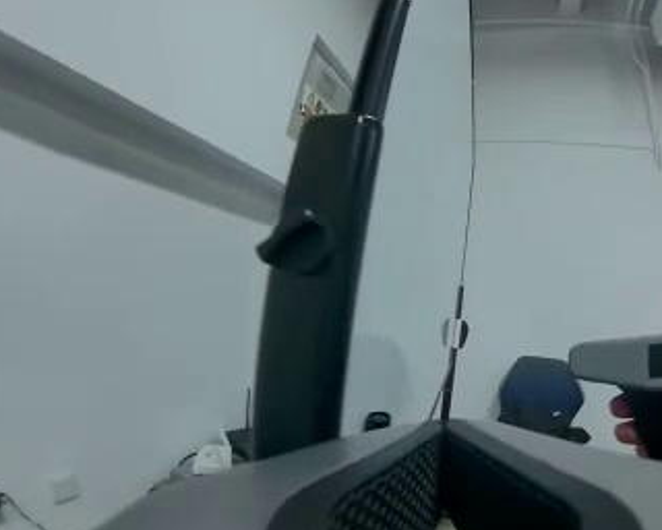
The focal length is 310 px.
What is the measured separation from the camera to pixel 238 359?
4.588 feet

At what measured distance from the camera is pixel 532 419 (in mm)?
1195

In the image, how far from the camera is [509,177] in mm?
1708

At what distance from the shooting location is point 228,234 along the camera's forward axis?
131.4cm

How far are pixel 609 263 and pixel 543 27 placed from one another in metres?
1.868

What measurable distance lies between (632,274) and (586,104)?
47.53 inches

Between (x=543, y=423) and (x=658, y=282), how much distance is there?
3.740 ft

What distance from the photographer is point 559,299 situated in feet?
4.838

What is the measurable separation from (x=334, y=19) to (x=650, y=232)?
2212 millimetres

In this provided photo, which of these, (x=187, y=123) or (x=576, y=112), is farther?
(x=576, y=112)

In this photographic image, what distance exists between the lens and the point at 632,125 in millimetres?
1292

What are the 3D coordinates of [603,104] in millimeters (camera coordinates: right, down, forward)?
(1701, -1136, 1406)

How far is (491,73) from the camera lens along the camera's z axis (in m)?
1.844

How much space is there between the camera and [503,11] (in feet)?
5.798

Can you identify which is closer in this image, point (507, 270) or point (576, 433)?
point (576, 433)

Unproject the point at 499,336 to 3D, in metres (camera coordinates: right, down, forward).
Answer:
(0.977, 0.438, 1.638)

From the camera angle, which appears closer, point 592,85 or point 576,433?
point 576,433

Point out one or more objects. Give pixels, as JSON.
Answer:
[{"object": "stand post", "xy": [309, 305]}, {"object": "whiteboard", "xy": [433, 139]}]
